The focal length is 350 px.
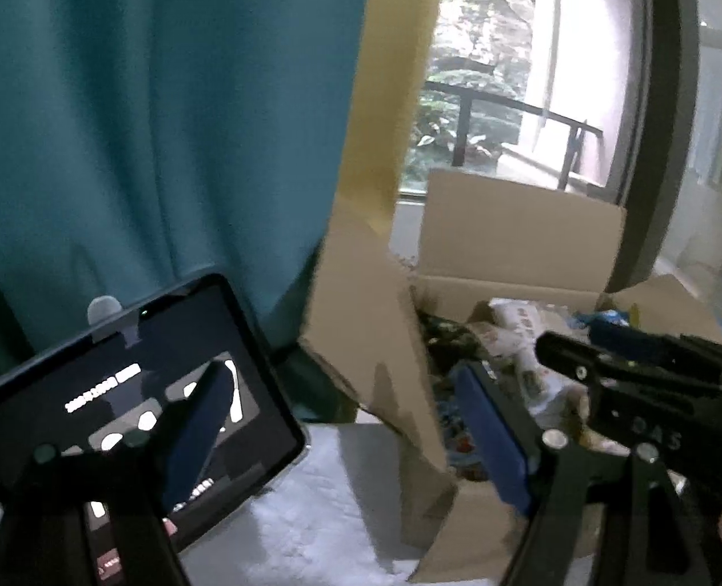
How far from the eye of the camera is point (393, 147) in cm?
26.2

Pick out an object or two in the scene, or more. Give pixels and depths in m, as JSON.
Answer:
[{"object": "white tabletop", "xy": [320, 553], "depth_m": 0.221}, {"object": "tablet", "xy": [128, 412], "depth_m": 0.184}]

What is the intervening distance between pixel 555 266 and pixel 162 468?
405 mm

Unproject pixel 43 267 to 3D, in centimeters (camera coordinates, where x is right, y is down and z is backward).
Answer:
(-21.6, -1.5, -16.5)

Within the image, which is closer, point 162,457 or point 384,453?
point 162,457

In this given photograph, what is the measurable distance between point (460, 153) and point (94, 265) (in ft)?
5.896

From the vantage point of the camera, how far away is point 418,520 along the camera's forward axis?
0.675ft

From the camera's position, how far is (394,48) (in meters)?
0.194

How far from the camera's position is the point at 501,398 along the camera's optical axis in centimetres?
9.0

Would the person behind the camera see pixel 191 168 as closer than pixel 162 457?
No

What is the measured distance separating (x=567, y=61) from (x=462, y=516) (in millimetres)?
2574

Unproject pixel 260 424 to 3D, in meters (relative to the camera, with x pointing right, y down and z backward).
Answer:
(-0.079, 0.106, -0.260)

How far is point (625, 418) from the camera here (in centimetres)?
9.1

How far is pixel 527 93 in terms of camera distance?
176.4cm

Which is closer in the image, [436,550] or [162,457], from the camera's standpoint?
[162,457]

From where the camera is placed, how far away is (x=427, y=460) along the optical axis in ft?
0.516

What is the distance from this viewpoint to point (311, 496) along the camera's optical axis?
26.5 cm

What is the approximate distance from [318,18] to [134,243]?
17.5 centimetres
